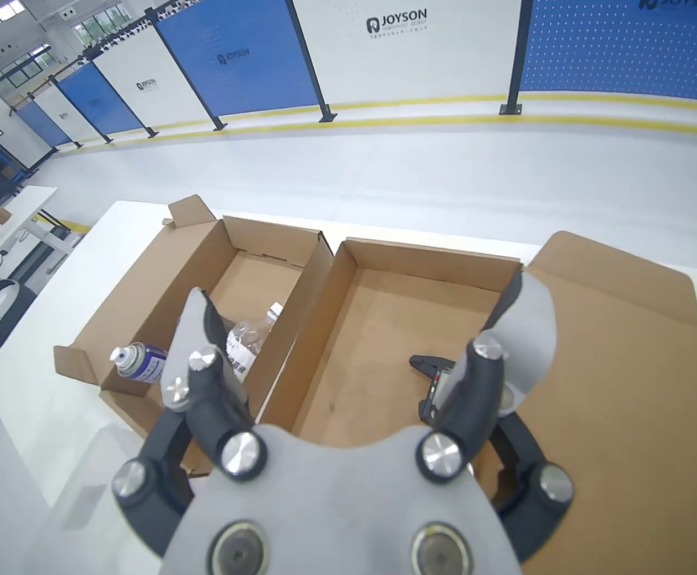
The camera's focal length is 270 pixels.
1. How far away does pixel column 215, row 167 sit from the point where this was shot? Report lengths in m. A rough figure will do.
2.5 m.
2. what depth is the blue spray can at column 134, row 360 at
Report lengths in m. A rough figure will do.
0.3 m.
3. Has pixel column 79, row 111 got more than 2 m of space between it and the camera? Answer yes or no.
Yes.
4. What's the camera's distance to pixel column 380, row 333? Report lengths in m. A rough figure will do.
0.3 m.
5. Not the pixel distance, the real one: how far is the blue spray can at column 134, row 360 from pixel column 103, row 445? Report lengths in m. A rough figure will do.
0.1 m.
6. When you look at this photo, can you tell me which of the two, pixel column 103, row 445 or pixel column 240, row 22, is positioned farther away from the camera that took it?
Pixel column 240, row 22.
7. Quick one: depth of pixel column 87, row 111? Report lengths in m. A rough figure will do.
3.7 m.
